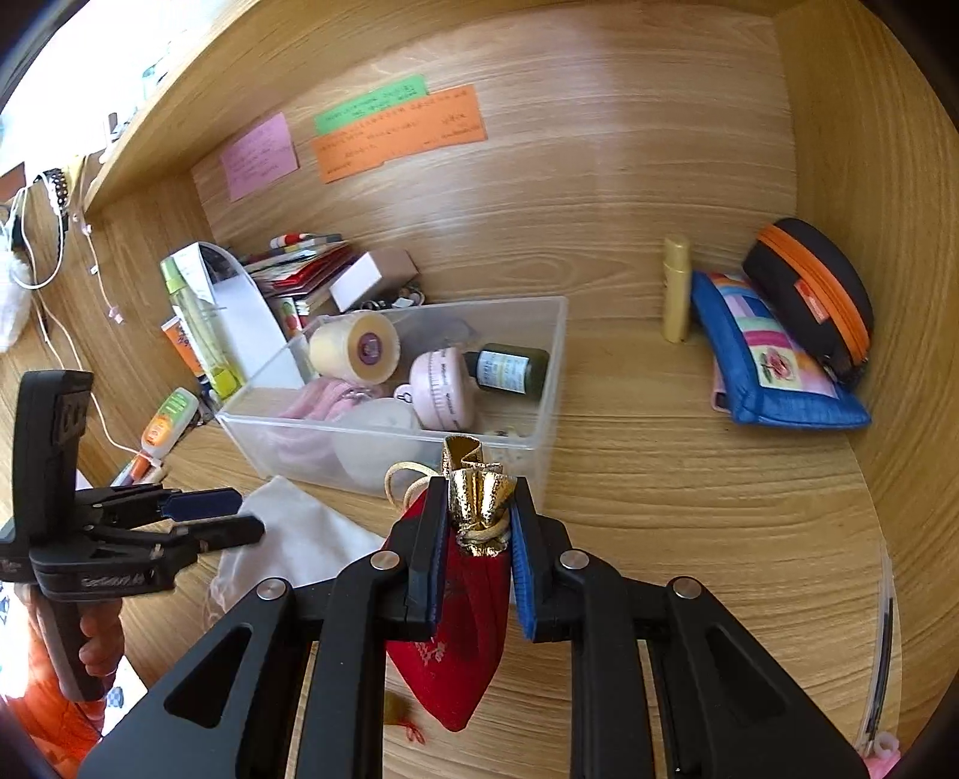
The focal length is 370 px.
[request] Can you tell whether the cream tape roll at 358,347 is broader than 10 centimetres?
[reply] no
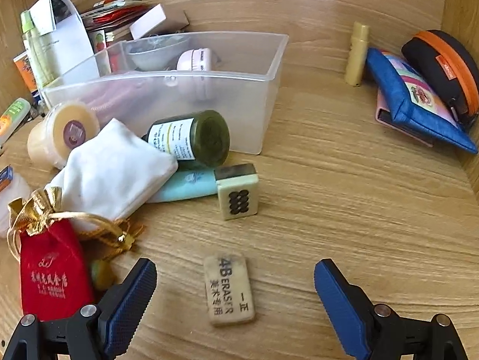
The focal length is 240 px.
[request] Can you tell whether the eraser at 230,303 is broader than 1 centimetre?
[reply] yes
